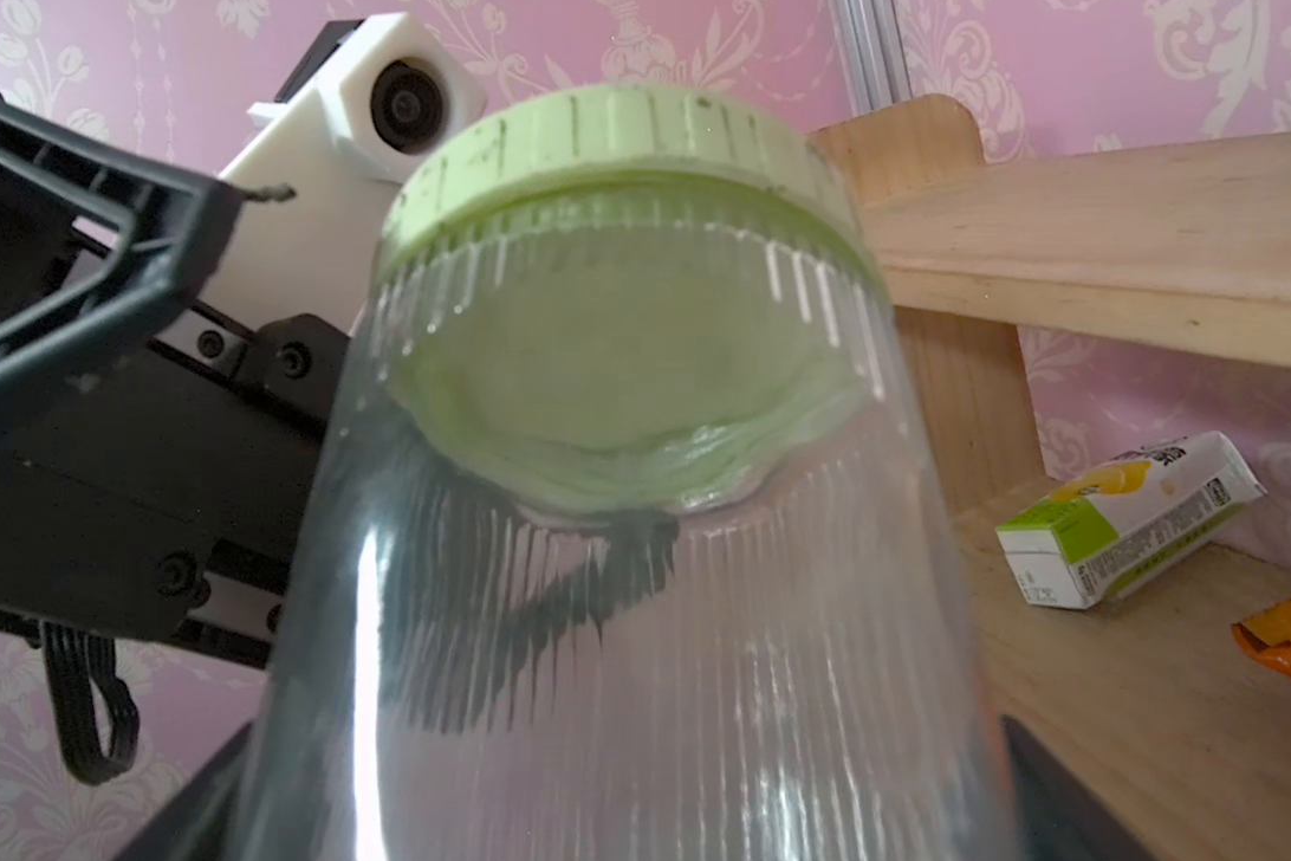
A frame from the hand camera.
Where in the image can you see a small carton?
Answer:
(1116, 519)
